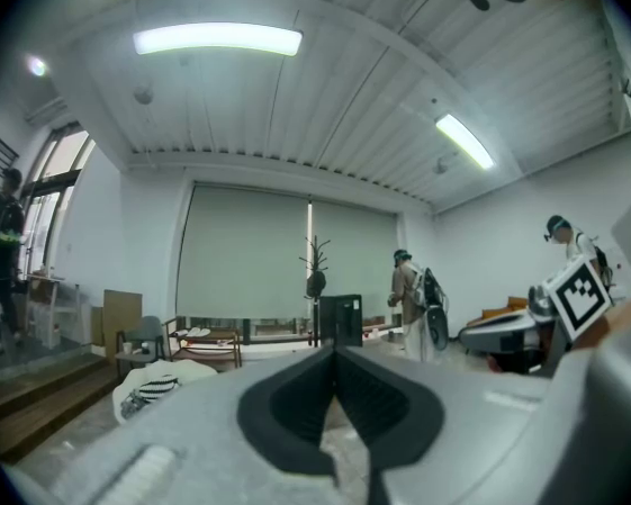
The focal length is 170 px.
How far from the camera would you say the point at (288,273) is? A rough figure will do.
Roughly 218 cm

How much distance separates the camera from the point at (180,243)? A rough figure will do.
Roughly 180 cm

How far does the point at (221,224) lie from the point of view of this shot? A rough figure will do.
Roughly 202 cm

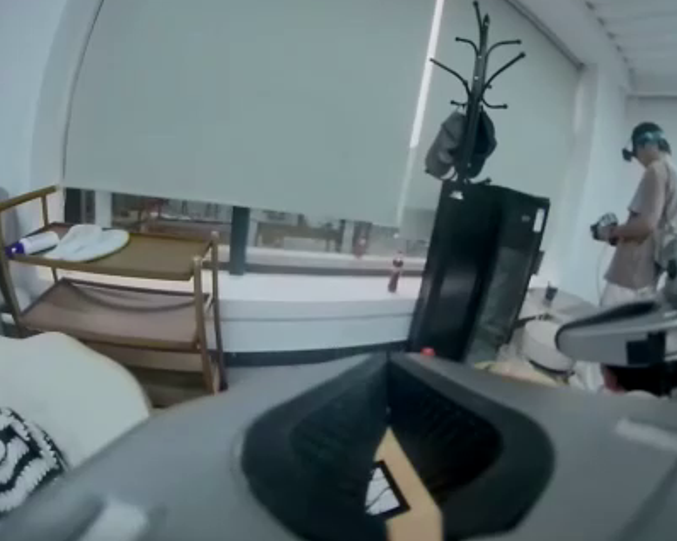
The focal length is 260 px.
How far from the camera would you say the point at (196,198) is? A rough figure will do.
Roughly 103 cm

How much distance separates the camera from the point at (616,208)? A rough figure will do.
Roughly 145 cm

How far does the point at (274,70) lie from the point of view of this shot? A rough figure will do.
Roughly 89 cm

